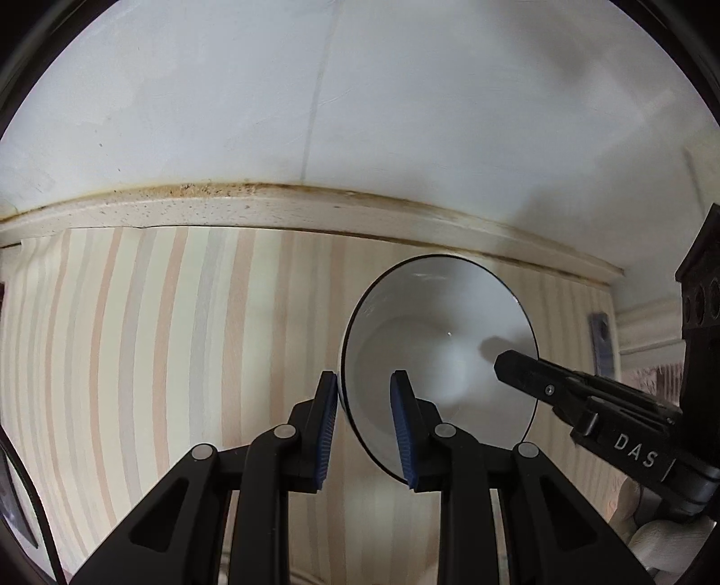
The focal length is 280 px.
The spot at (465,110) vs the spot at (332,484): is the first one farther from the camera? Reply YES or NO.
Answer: NO
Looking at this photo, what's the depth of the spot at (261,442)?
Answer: Its depth is about 3 in.
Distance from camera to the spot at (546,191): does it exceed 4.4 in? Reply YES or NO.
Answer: YES
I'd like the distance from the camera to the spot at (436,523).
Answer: The camera is 8 in from the spot at (436,523).
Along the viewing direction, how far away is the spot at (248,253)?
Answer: The spot at (248,253) sits about 9 in away.
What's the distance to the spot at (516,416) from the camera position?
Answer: Close to 5 in.
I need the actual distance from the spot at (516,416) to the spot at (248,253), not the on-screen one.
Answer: 9 in or so.
